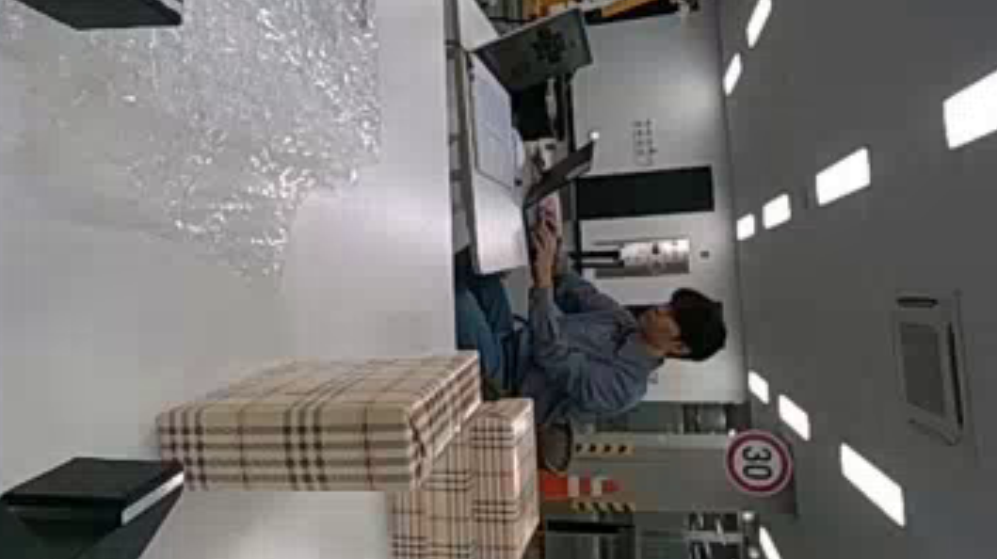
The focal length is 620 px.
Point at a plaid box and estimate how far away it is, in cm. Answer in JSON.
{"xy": [343, 427], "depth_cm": 21.7}
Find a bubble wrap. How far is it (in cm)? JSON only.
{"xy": [201, 119], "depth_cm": 25.8}
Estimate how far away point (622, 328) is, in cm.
197.4
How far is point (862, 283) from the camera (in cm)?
434.1
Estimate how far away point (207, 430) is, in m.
0.231
